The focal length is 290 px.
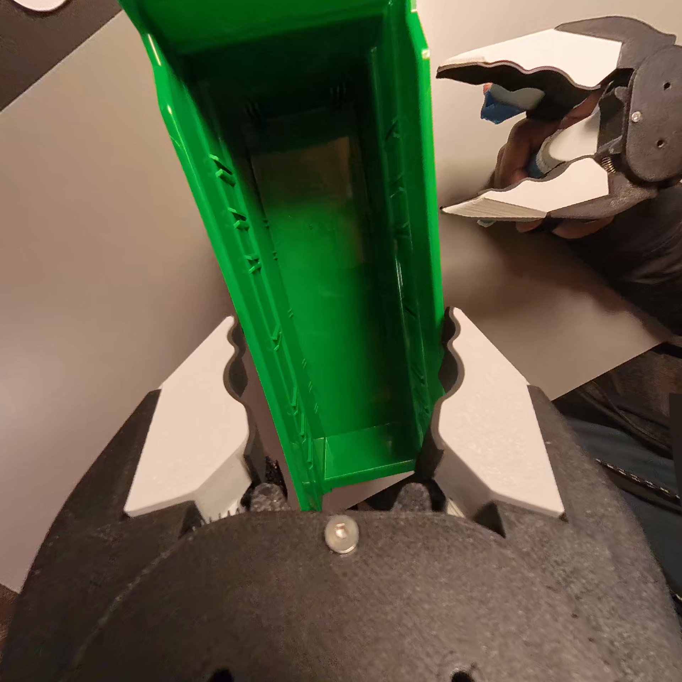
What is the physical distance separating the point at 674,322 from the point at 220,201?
1.658ft

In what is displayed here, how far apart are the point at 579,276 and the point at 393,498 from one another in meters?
0.390

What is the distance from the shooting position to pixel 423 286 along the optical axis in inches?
5.81

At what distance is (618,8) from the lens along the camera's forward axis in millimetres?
250

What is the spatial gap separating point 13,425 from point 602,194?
60.1cm

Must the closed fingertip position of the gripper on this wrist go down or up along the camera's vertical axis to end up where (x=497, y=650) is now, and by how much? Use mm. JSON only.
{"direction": "down", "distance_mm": 58}

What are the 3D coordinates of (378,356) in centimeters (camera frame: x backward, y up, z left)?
(-24.1, -1.3, -3.2)

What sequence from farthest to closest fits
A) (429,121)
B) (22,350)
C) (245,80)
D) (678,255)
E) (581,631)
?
(22,350) → (678,255) → (245,80) → (429,121) → (581,631)

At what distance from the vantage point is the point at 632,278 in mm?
293

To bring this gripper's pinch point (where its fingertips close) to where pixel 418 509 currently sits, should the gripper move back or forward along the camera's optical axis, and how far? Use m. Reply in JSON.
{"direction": "back", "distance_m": 0.096}

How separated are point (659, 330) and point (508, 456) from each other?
0.474m

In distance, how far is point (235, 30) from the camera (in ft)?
0.391

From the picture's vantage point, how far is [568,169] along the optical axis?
176 mm

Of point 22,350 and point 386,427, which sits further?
point 22,350

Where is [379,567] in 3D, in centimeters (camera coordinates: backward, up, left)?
(-4.6, -3.7, -0.6)

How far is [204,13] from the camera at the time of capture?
0.358 ft

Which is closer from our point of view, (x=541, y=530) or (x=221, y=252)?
(x=541, y=530)

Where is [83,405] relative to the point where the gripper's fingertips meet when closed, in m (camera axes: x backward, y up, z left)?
(-0.183, -0.091, 0.302)

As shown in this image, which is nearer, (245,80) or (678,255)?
(245,80)

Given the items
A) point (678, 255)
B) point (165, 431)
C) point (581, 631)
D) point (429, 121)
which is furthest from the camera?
point (678, 255)

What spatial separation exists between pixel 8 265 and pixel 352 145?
1.146ft

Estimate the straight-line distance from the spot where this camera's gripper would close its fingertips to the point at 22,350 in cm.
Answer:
37.8

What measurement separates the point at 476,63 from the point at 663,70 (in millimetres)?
108

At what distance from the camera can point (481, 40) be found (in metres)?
0.250

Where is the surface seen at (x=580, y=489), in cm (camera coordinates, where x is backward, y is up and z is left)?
(-6.1, -3.1, -5.1)

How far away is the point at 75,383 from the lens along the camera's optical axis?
1.068 ft

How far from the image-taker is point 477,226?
0.304 metres
